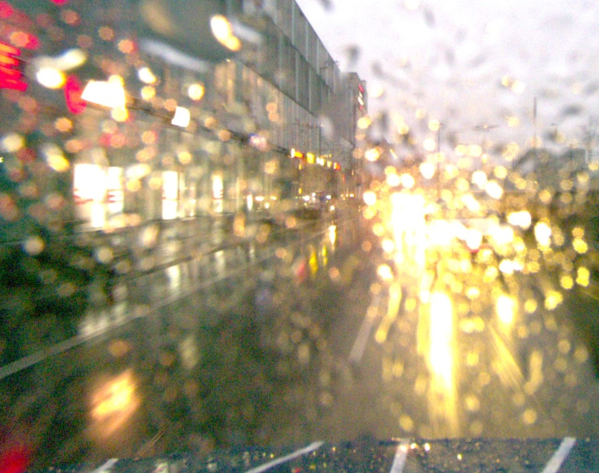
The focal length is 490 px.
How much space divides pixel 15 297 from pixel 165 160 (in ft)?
41.5

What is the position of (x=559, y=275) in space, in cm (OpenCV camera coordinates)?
(452, 71, 778)

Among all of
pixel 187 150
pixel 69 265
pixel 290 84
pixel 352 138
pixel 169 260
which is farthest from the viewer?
pixel 352 138

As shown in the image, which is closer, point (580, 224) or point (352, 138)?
point (580, 224)

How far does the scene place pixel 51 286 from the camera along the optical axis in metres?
9.85

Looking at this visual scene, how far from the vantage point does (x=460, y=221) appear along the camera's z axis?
1023 cm

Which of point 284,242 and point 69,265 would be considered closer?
point 69,265

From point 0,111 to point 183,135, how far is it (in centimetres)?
923

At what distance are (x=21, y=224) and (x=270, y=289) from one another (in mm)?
8743

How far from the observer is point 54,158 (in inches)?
402

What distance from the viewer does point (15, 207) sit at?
14493 millimetres

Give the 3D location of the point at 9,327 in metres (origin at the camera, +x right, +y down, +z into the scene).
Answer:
(-3.79, 1.19, 7.86)

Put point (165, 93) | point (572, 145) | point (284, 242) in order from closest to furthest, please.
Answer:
point (165, 93)
point (284, 242)
point (572, 145)

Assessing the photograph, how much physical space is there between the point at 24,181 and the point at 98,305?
608cm

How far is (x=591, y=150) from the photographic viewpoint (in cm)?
2525

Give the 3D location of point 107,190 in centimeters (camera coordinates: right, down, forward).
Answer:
(-608, -162, 1794)

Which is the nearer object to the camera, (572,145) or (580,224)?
(580,224)

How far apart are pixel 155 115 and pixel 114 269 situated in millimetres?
11296

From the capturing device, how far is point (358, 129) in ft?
257

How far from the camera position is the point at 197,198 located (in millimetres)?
24267

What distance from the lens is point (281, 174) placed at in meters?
37.2

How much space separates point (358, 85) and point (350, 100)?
8779mm

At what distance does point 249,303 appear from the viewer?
817 centimetres
